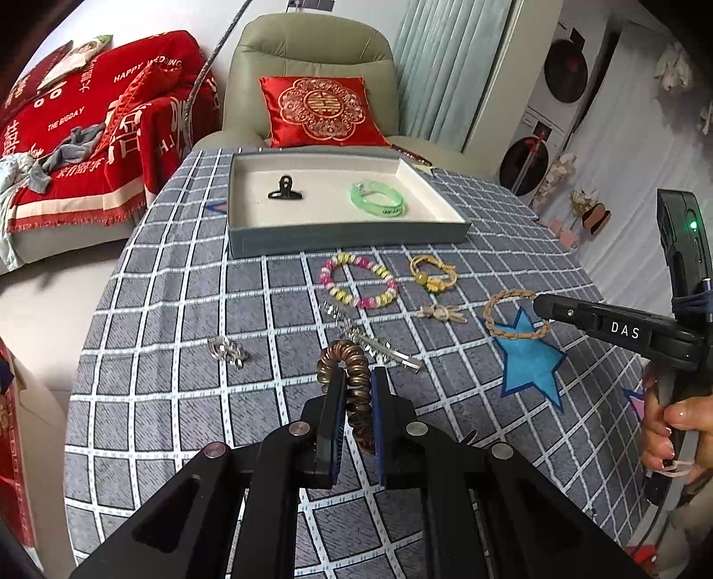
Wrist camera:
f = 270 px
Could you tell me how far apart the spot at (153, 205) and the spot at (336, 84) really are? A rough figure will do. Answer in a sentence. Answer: From the spot at (153, 205) to the spot at (336, 84) it is 889 millimeters.
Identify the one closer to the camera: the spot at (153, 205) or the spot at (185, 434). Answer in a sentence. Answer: From the camera's viewpoint, the closer of the spot at (153, 205) and the spot at (185, 434) is the spot at (185, 434).
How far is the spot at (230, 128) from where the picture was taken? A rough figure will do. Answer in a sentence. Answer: The distance between the lens and the spot at (230, 128) is 837 millimeters.
